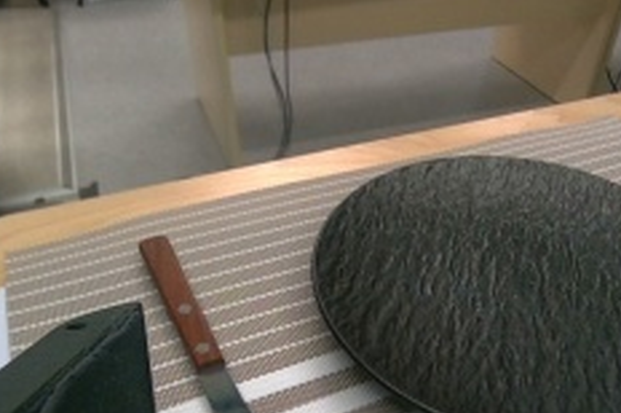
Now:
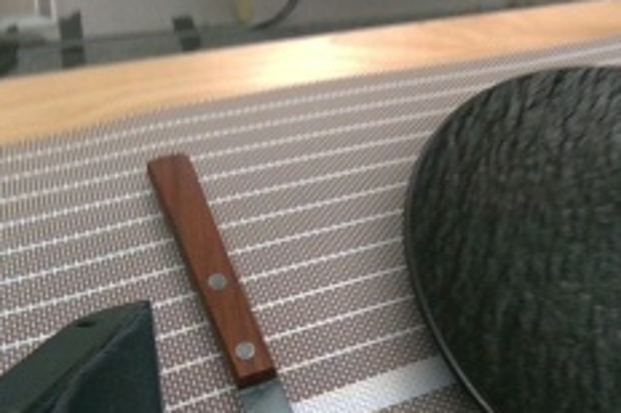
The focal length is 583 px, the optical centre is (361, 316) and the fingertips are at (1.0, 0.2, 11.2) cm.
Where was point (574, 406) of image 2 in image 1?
[432, 365]
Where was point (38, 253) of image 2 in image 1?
[63, 306]
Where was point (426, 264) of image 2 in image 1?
[327, 283]
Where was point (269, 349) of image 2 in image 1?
[220, 350]
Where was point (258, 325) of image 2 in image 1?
[214, 337]
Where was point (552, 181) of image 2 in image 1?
[427, 232]
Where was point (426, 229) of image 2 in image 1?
[329, 264]
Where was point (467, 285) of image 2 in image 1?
[358, 297]
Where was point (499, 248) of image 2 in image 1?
[384, 275]
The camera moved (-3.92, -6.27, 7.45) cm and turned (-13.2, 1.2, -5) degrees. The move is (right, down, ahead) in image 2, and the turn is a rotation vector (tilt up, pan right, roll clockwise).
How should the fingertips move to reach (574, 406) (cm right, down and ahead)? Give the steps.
Same point in image 1: (432, 365)
Lens distortion: small
Corrected for the turn = (432, 365) rotated by (13.2, -1.2, 5) degrees = (421, 236)
Disparity in y = 236 - 406 = -170 px
Pixels from centre = 236 - 316 = -80 px
Depth = (focal length * move down - pixels from centre * move ahead) / disparity = (583 * (-6.27) - (-80) * 7.45) / (-170) = (-3655.41 - (-596)) / (-170) = -3059.41 / (-170) = 18.0 cm
Right of the camera = (x - centre x) * depth / focal length = (574 - 361) * 18.0 / 583 = 6.6 cm
Down from the camera = (y - centre y) * depth / focal length = (406 - 316) * 18.0 / 583 = 2.8 cm
From the fingertips = (right, down, depth) - fingertips = (6.6, 2.8, 18.0) - (1.0, 0.2, 11.2) = (5.6, 2.6, 6.8) cm
Between the fingers? no
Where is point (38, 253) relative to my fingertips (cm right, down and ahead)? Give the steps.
Same point in image 1: (63, 306)
Lens distortion: small
Corrected for the turn = (63, 306) rotated by (13.2, -1.2, 5) degrees = (44, 140)
Disparity in y = 140 - 253 = -113 px
Pixels from centre = 140 - 316 = -176 px
Depth = (focal length * move down - pixels from centre * move ahead) / disparity = (583 * (-6.27) - (-176) * 7.45) / (-113) = (-3655.41 - (-1311.2)) / (-113) = -2344.21 / (-113) = 20.7 cm
Right of the camera = (x - centre x) * depth / focal length = (38 - 361) * 20.7 / 583 = -11.5 cm
Down from the camera = (y - centre y) * depth / focal length = (253 - 316) * 20.7 / 583 = -2.2 cm
From the fingertips = (right, down, depth) - fingertips = (-11.5, -2.2, 20.7) - (1.0, 0.2, 11.2) = (-12.5, -2.4, 9.5) cm
Between the fingers? no
